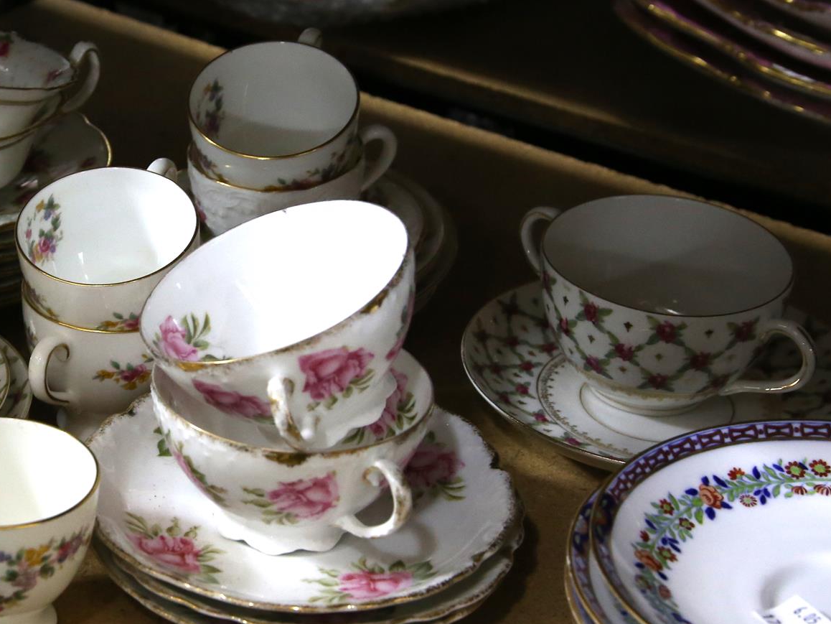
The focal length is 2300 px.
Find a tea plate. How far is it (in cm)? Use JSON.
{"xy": [301, 579], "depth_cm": 80.6}
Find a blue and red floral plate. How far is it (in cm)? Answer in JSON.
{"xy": [619, 431], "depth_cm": 89.1}
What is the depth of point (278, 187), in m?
0.928
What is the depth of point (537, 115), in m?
1.097
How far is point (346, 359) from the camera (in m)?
0.778
